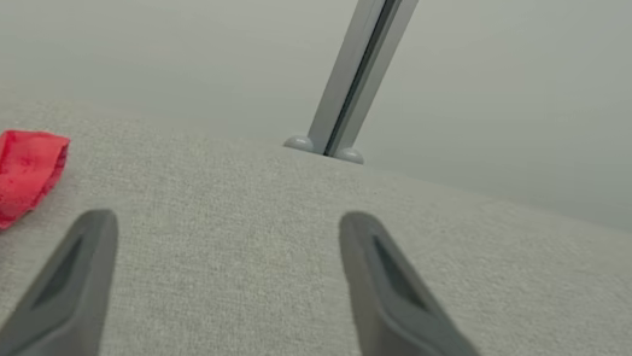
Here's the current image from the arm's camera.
Which is the far one, the surface at (548, 239) or the surface at (612, 165)? The surface at (612, 165).
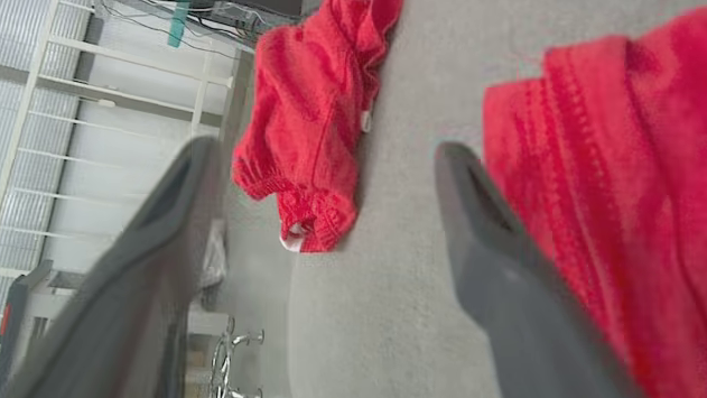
Which is the far one, the surface at (527, 377) or the surface at (444, 355)? The surface at (444, 355).
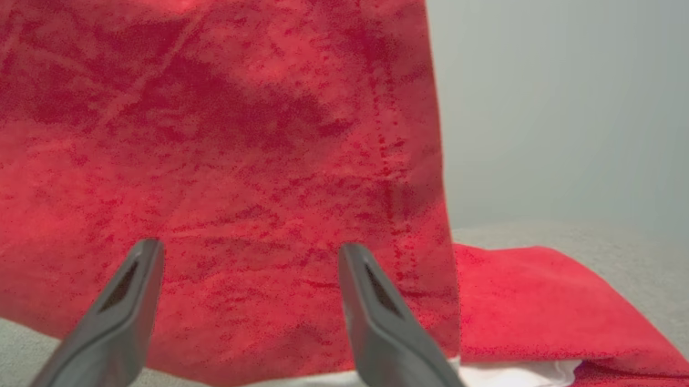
Which is the far one, the surface at (131, 332) or the surface at (685, 361)? The surface at (685, 361).
